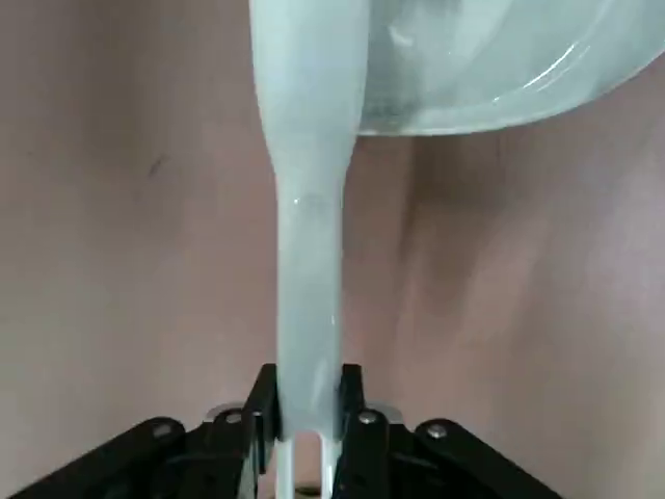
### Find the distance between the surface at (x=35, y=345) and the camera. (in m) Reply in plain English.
In this image, the depth of the surface at (x=35, y=345) is roughly 0.288 m.

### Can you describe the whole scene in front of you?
My black gripper is at the bottom of the view, with its jaws on either side of a pale, whitish handle-like piece that runs up to the top edge. Beside its upper part is a shiny, pale object with a curved edge, only partly in view. Behind them is a smooth pinkish-brown surface with soft shadows and a small dark mark.

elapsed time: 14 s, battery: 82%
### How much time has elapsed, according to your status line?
14 seconds have elapsed.

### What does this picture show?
It shows a pale, smooth handle-like piece between the jaws of a black gripper, with a shiny curved object next to it over a pinkish-brown surface.

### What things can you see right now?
I can see my black gripper, a pale handle-like piece, part of a glossy pale object with a curved edge, and a pinkish-brown surface.

